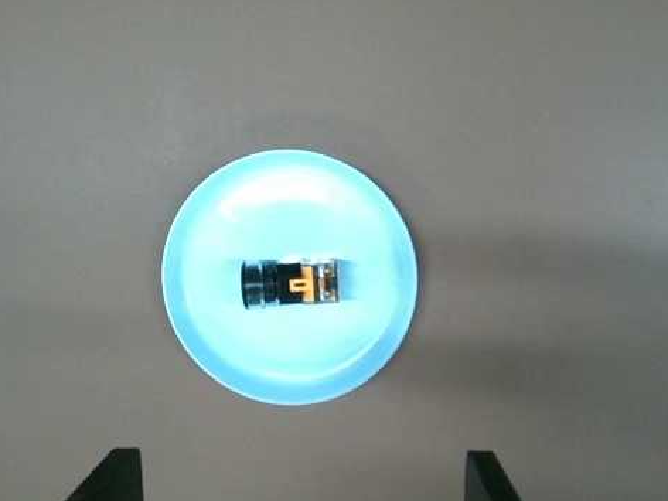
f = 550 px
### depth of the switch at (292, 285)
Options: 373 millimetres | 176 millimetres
373 millimetres

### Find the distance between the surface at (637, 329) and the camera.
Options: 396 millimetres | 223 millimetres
396 millimetres

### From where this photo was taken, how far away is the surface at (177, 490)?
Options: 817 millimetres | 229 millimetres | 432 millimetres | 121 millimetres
432 millimetres

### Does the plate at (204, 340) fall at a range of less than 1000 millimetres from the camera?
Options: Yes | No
Yes

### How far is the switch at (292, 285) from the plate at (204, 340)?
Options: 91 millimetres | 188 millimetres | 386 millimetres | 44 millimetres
91 millimetres

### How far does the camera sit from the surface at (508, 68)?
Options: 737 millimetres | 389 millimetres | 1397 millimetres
389 millimetres

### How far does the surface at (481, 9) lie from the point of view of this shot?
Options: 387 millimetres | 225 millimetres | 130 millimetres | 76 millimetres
387 millimetres

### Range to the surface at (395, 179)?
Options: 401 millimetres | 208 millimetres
401 millimetres

